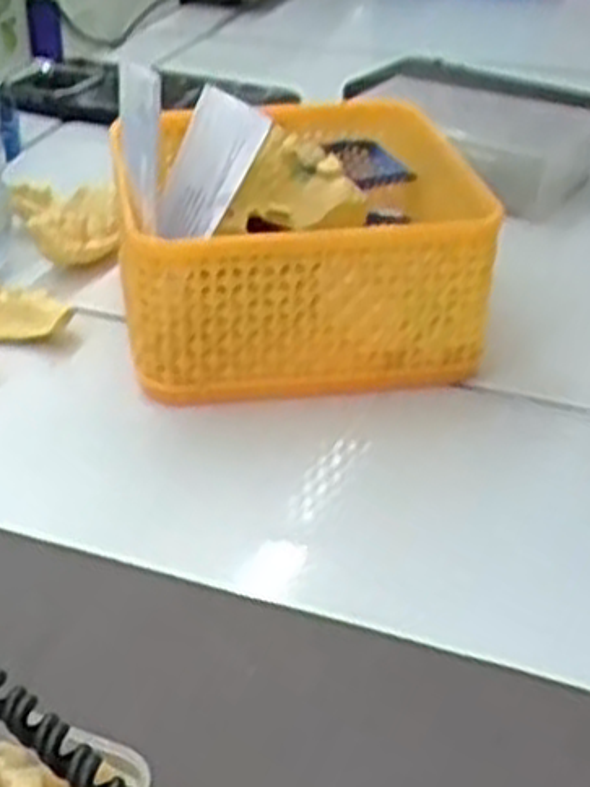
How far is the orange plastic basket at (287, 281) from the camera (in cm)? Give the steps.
Endpoints: (119, 252), (497, 252)
Real size ≈ 15.0 cm
Apparent size = 497 - 119 = 378 px
Focal length ≈ 1190 px
Depth = focal length · real size / apparent size = 1190 · 15.0 / 378 = 47.2 cm
